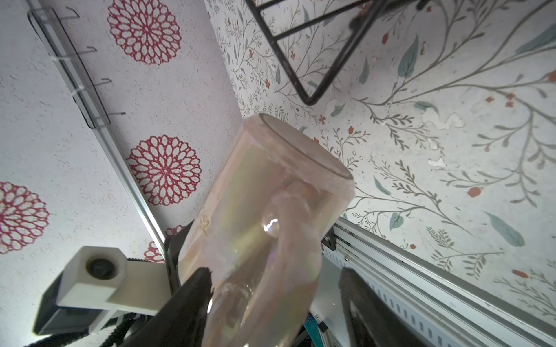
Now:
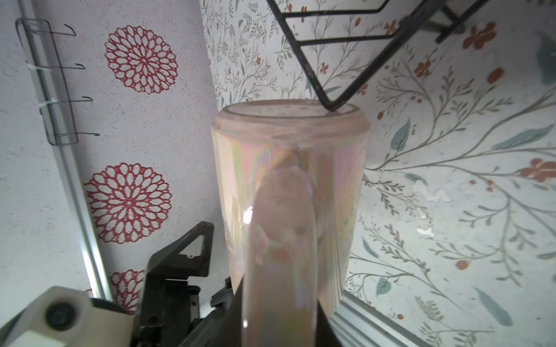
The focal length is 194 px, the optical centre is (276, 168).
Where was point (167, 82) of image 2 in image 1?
[173, 49]
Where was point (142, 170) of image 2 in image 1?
[170, 141]
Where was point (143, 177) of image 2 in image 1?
[172, 147]
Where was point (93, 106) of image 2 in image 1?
[114, 86]
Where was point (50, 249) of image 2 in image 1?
[116, 213]
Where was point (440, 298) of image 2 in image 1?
[451, 227]
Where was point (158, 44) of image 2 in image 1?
[155, 7]
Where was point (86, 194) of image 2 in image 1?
[129, 167]
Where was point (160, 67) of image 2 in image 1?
[163, 33]
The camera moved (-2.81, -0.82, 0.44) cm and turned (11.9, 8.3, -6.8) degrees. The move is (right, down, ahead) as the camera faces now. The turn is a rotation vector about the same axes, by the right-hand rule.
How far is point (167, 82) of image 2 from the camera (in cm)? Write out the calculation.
Same point in image 1: (173, 49)
Lens distortion: small, but non-square pixels can throw off triangulation
Depth by eye ≈ 58.2 cm
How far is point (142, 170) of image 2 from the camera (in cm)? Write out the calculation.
Same point in image 1: (170, 141)
Lens distortion: small
Corrected for the turn = (170, 141) rotated by (-11.9, -8.3, 6.8) degrees = (134, 166)
Parallax in x = 134 − 142 = -8 px, too small to triangulate
Depth by eye ≈ 55.4 cm
